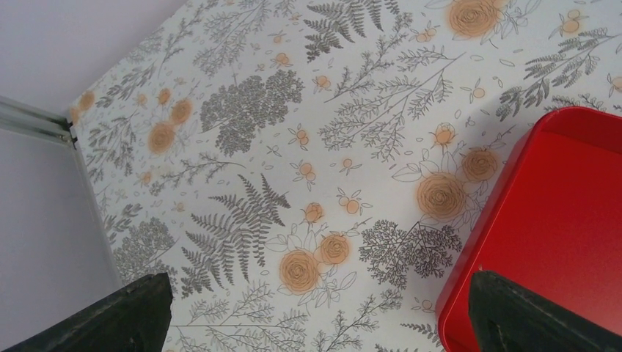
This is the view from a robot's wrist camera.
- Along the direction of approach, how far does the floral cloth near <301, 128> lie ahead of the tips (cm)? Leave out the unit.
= 24.7
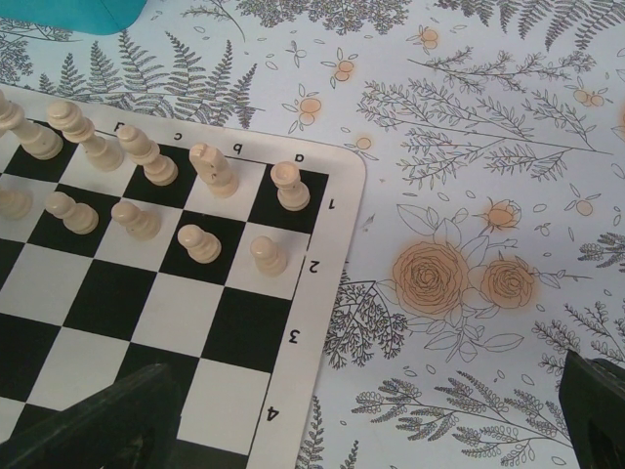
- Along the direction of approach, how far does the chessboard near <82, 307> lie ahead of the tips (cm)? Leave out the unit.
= 10.3
